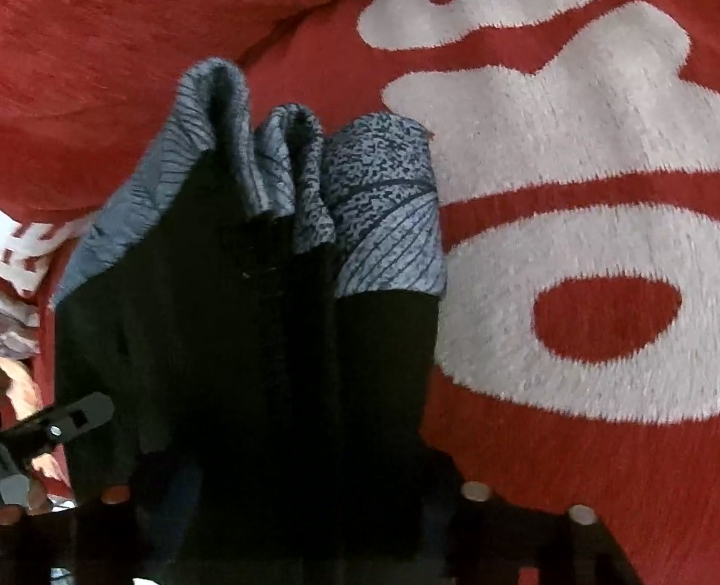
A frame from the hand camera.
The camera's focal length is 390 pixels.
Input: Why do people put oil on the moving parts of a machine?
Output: Oil reduces friction, so the parts move smoothly and wear out more slowly.
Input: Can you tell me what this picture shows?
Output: A folded piece of black fabric with patterned blue-grey trim lies on a fuzzy red blanket with large whitish designs, with parts of a gripper at the edge of the view.
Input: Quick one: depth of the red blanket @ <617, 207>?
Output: About 9.3 cm.
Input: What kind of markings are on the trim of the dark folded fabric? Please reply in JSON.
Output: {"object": "trim of the dark folded fabric", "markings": ["dark curved lines", "dark speckles"]}
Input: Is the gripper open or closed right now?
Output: It looks open.
